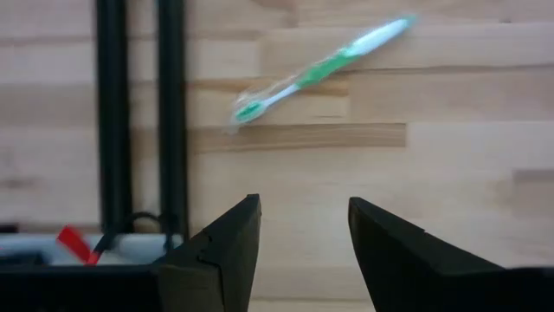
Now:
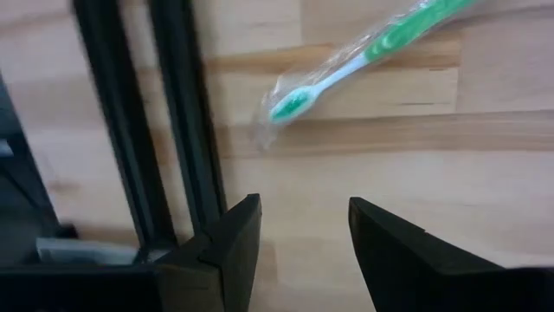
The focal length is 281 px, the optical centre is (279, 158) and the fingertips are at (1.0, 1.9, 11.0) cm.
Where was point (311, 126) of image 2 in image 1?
[259, 130]
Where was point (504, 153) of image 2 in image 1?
[375, 149]
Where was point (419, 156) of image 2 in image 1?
[327, 151]
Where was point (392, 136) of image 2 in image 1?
[310, 137]
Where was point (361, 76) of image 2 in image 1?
[292, 98]
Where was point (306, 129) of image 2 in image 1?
[256, 131]
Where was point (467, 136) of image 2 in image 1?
[354, 138]
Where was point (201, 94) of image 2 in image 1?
[182, 101]
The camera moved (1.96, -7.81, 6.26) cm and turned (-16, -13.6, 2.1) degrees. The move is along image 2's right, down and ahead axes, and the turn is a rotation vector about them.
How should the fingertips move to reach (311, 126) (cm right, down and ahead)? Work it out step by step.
Same point in image 1: (259, 130)
Lens distortion: small
Without the rotation = (259, 130) rotated by (16, 13.6, -2.1) degrees = (325, 45)
Parallax in y = 45 - 126 = -81 px
Pixels from centre = 45 - 158 = -113 px
Depth = (focal length · move down - pixels from centre · move ahead) / parallax = (281 · (-7.81) - (-113) · 6.26) / (-81) = (-2194.61 - (-707.38)) / (-81) = -1487.23 / (-81) = 18.4 cm
Right of the camera = (x - centre x) · depth / focal length = (311 - 279) · 18.4 / 281 = 2.1 cm
Down from the camera = (y - centre y) · depth / focal length = (126 - 158) · 18.4 / 281 = -2.1 cm
Offset = (right, down, depth) - fingertips = (2.1, -2.1, 18.4) - (1.0, 1.9, 11.0) = (1.1, -4.0, 7.4) cm
If I closed now, would that point be between the fingertips? no
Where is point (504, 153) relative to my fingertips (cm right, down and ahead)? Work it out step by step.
Same point in image 1: (375, 149)
Lens distortion: small
Without the rotation = (375, 149) rotated by (16, 13.6, -2.1) degrees = (464, 55)
Parallax in y = 55 - 153 = -98 px
Pixels from centre = 55 - 158 = -103 px
Depth = (focal length · move down - pixels from centre · move ahead) / parallax = (281 · (-7.81) - (-103) · 6.26) / (-98) = (-2194.61 - (-644.78)) / (-98) = -1549.83 / (-98) = 15.8 cm
Right of the camera = (x - centre x) · depth / focal length = (504 - 279) · 15.8 / 281 = 12.7 cm
Down from the camera = (y - centre y) · depth / focal length = (153 - 158) · 15.8 / 281 = -0.3 cm
Offset = (right, down, depth) - fingertips = (12.7, -0.3, 15.8) - (1.0, 1.9, 11.0) = (11.7, -2.2, 4.8) cm
If I closed now, would that point be between the fingertips? no
